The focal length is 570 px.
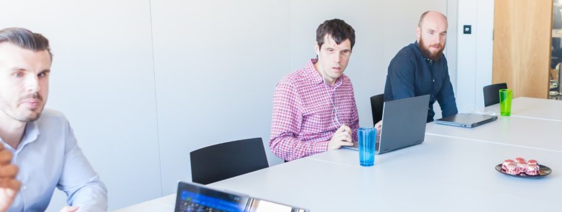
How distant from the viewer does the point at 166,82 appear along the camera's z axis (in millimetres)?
3642

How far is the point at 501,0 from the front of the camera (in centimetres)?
557

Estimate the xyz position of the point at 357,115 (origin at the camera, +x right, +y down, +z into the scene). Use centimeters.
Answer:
(41, 5, 311)

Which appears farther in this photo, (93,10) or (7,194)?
(93,10)

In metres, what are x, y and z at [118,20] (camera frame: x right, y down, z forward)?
(-0.94, -0.50, 3.37)

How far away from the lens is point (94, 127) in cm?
330

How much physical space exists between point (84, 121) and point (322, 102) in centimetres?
136

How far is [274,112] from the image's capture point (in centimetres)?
277

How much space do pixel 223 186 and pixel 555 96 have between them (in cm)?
444

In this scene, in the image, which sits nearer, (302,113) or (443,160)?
(443,160)

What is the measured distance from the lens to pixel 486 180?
2006 millimetres

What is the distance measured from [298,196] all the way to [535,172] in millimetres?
862

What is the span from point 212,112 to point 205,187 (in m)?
2.73

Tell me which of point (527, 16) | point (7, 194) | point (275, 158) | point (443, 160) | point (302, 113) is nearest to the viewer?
point (7, 194)

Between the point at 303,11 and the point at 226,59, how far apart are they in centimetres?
84

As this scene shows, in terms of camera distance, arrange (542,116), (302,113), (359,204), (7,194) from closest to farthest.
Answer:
(7,194) < (359,204) < (302,113) < (542,116)

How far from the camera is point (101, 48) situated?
10.9 ft

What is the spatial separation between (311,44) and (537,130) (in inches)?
80.9

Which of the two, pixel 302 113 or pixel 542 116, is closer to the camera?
pixel 302 113

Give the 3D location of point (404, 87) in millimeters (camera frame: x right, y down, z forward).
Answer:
(727, -109, 3352)

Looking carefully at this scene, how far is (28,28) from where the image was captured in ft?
9.91

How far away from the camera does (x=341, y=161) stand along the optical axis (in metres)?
2.32

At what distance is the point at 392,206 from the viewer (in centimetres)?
174
